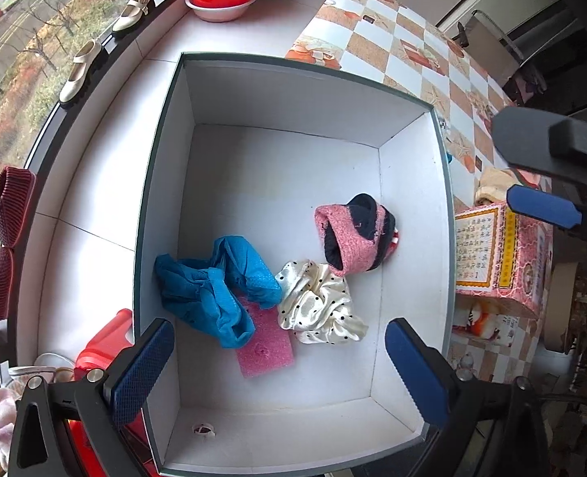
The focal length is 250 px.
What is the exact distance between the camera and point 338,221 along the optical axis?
0.189 metres

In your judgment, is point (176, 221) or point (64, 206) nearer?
point (176, 221)

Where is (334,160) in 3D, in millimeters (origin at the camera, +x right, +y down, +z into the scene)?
(41, -77, 241)

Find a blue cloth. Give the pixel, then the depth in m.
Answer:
[212,289], 0.145 m

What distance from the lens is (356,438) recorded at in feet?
0.499

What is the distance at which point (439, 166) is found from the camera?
16.8 cm

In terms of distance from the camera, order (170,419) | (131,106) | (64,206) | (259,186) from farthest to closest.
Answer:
(131,106) → (64,206) → (259,186) → (170,419)

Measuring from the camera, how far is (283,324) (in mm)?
182

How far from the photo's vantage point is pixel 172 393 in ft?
0.508

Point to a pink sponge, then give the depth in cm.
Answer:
[265, 350], 18.7 cm

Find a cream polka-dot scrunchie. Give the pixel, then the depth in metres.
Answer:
(318, 305), 0.174 metres

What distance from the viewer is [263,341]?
0.186 meters

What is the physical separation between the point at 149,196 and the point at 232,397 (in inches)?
7.20

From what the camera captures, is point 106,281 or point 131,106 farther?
point 131,106

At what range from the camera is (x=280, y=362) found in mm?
191

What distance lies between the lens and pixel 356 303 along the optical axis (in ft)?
0.757

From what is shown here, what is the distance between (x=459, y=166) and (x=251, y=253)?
32.8 cm

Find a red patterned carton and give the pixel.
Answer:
(498,256)

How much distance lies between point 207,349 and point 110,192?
744mm

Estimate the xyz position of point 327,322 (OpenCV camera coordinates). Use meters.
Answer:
(0.025, 0.060, 0.173)

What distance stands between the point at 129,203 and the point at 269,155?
667 millimetres

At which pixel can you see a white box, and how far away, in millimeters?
(413, 198), 201 millimeters
